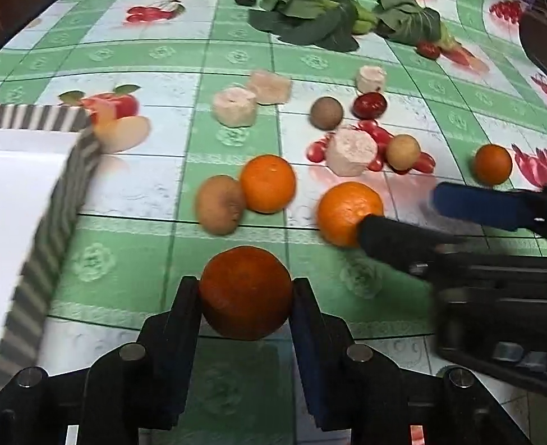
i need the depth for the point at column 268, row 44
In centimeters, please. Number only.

28.9

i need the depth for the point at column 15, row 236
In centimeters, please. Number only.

14.7

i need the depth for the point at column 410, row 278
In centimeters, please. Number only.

17.3

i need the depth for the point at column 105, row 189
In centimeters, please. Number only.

17.9

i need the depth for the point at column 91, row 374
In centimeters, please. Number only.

6.6

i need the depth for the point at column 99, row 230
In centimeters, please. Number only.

16.4

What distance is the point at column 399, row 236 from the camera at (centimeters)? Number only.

12.9

